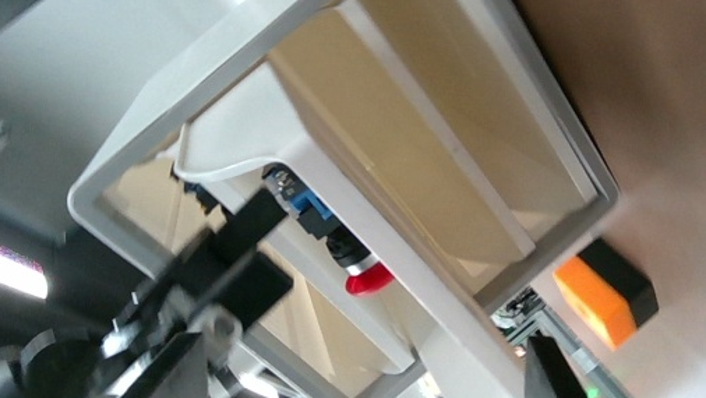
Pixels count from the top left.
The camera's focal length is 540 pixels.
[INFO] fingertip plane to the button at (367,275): 0.116 m.
